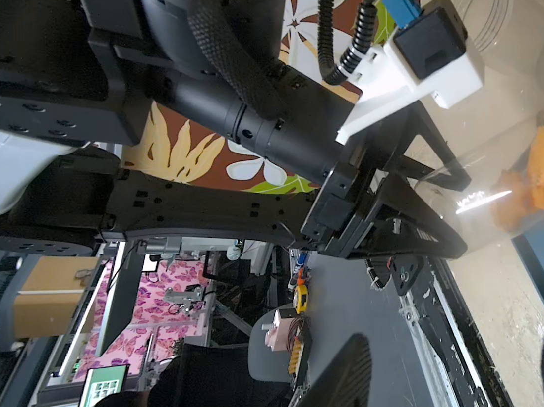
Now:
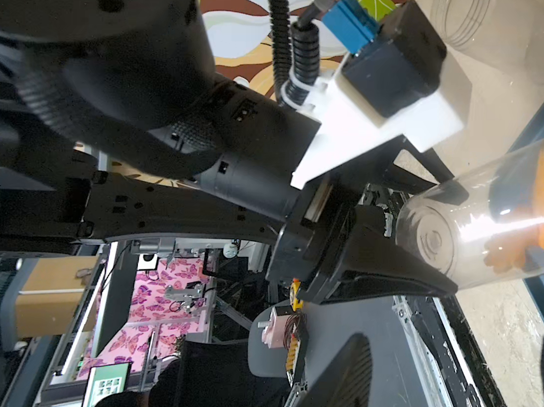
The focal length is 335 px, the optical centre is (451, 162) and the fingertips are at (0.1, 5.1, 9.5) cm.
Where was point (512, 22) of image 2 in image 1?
[524, 33]
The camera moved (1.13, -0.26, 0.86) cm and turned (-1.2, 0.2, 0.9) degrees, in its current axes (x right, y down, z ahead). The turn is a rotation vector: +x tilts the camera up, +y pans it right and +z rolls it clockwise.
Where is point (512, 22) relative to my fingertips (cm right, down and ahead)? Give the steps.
In image 1: (524, 33)
Lens distortion: small, but non-square pixels can throw off triangulation
Depth ≈ 26.1 cm
Right of the camera ≈ 4.7 cm
Down from the camera ≈ -10.3 cm
From the fingertips = (right, down, depth) - fingertips = (4.7, -10.3, 26.1) - (0.1, 5.1, 9.5) = (4.6, -15.4, 16.6) cm
Between the fingers? no
